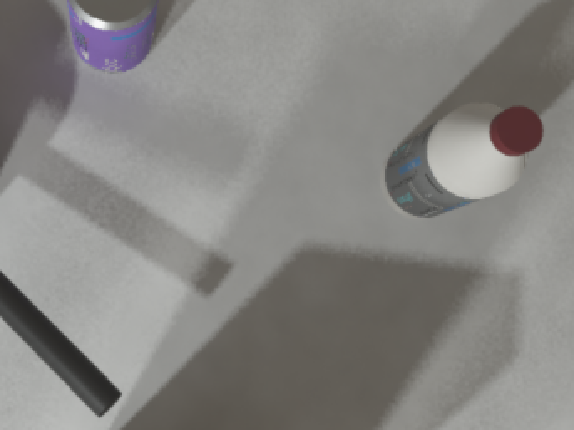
How far does the can at x=112, y=5 sit from the point at x=211, y=206?
Options: 192 mm | 121 mm
Answer:
192 mm
Is it the case that the point at x=348, y=72 is closer to the camera than the can at x=112, y=5?
Options: No | Yes
Answer:
No
Seen from the camera, which is farther off, the bottle at x=461, y=159 or the point at x=302, y=394?
Options: the point at x=302, y=394 | the bottle at x=461, y=159
Answer:
the point at x=302, y=394
What's the range from the camera to the point at x=420, y=375?
Options: 788 mm | 374 mm | 1144 mm | 543 mm
Answer:
788 mm
Tell me which of the point at x=310, y=392 and the point at x=445, y=161 sits nearer to the lens.
Options: the point at x=445, y=161 | the point at x=310, y=392
Answer:
the point at x=445, y=161
Find the distance between the point at x=211, y=206 and the camera.
Options: 774 mm | 1507 mm
Answer:
774 mm
